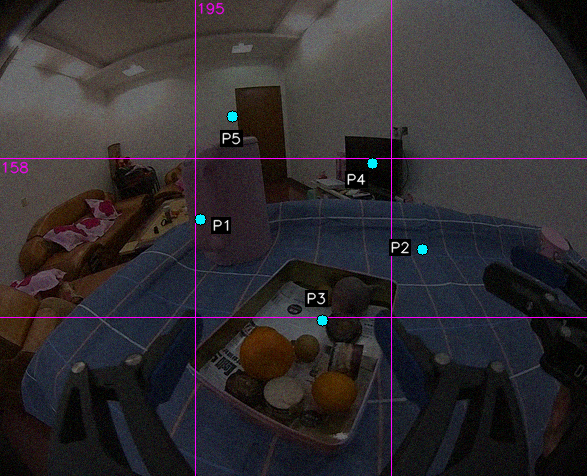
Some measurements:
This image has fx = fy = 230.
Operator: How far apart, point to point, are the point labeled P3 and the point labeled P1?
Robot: Around 21 centimeters.
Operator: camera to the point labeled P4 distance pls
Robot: Around 172 centimeters.
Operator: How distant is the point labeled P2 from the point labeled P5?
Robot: Around 426 centimeters.
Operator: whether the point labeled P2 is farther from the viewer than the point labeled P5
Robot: Nope.
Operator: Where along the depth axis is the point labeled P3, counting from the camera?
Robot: Around 26 centimeters.
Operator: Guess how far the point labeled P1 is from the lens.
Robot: Around 30 centimeters.
